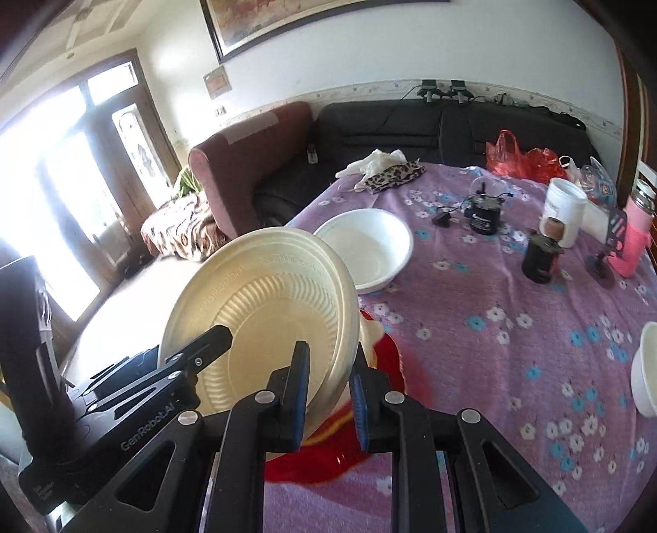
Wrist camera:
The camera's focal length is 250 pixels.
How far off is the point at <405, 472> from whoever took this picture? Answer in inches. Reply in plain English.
Estimated at 1.9 inches.
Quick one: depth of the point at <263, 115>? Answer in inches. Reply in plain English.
50.8 inches from the camera.
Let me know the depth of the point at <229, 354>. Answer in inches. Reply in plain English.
Depth: 6.9 inches.
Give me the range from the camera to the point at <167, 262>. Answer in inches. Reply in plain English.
84.3 inches.
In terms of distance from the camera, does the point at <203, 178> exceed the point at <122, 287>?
no
